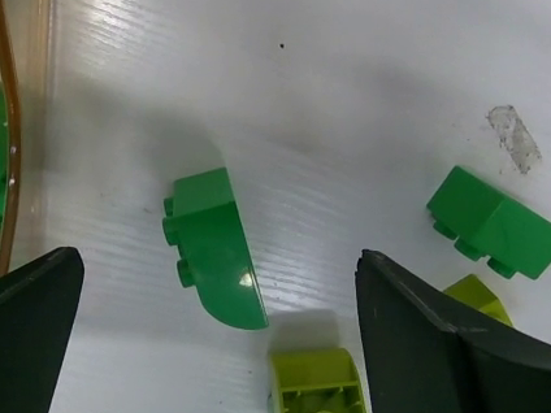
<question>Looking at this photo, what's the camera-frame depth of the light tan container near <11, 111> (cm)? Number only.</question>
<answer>12</answer>
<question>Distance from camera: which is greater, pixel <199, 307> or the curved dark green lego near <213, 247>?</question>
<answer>pixel <199, 307></answer>
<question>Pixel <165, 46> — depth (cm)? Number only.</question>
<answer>16</answer>
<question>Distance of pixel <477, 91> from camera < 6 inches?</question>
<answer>No.</answer>
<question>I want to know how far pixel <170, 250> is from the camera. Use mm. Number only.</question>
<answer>186</answer>
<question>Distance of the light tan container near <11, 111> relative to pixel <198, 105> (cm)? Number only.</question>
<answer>6</answer>
